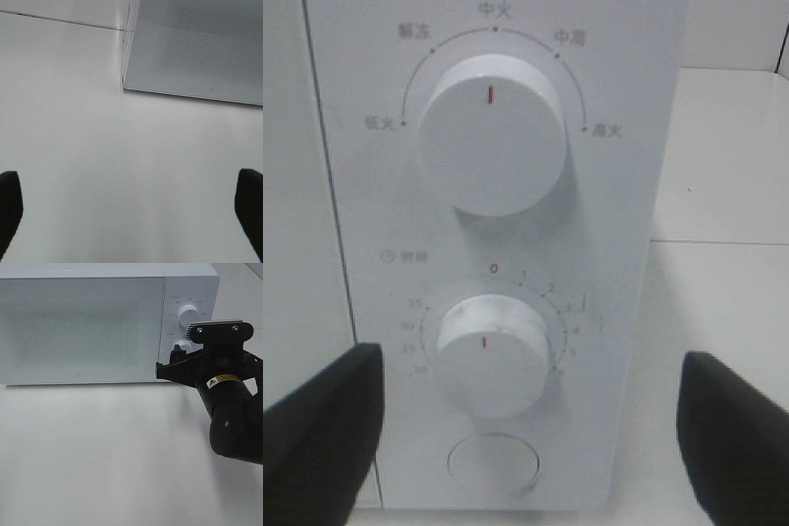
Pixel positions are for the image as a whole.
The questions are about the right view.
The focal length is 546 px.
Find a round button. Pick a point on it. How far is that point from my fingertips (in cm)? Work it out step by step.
Where the fingertips would meet: pixel (537, 383), depth: about 12.0 cm
Round button: pixel (494, 464), depth: about 19.3 cm
Forward = object depth - fingertip depth = 19.3 - 12.0 = 7.3 cm
Right of the fingertips: about -1.5 cm
Down from the fingertips: about 4.7 cm
Total distance = sqrt(forward^2 + right^2 + down^2) = sqrt(7.3^2 + (-1.5)^2 + 4.7^2) = 8.8 cm
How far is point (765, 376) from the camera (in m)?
0.286
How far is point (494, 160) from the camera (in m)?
0.125
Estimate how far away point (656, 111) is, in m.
0.138
